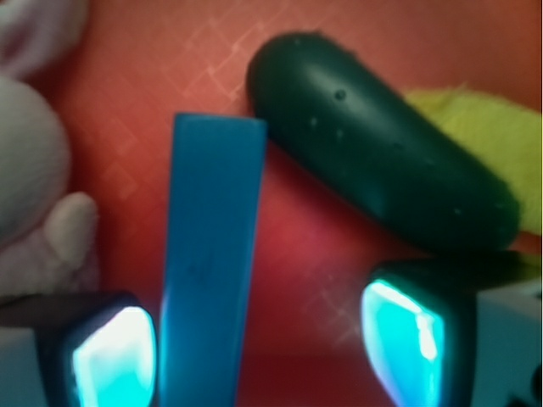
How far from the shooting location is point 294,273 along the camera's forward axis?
0.283 feet

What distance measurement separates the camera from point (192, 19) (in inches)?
3.06

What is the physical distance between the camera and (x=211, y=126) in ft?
0.198

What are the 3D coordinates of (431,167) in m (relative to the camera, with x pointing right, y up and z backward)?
(0.042, 0.010, -0.066)

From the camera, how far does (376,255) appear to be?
0.086 meters

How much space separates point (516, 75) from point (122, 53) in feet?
0.414

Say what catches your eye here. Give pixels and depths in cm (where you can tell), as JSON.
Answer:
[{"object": "blue block", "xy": [210, 255]}, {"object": "red tray", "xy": [339, 280], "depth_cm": 8.7}, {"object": "dark teal pickle", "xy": [382, 144], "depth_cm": 6.6}]

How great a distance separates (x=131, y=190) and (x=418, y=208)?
0.080 metres

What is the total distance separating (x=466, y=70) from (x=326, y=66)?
54mm

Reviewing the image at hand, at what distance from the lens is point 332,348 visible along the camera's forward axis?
90mm

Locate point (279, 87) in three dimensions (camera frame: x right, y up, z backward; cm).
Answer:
(0.5, 2.9, -6.8)

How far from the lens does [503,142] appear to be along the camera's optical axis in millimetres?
73

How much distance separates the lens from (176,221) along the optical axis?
0.063 metres

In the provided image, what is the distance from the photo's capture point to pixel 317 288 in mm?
87

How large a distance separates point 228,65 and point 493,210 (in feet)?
0.268
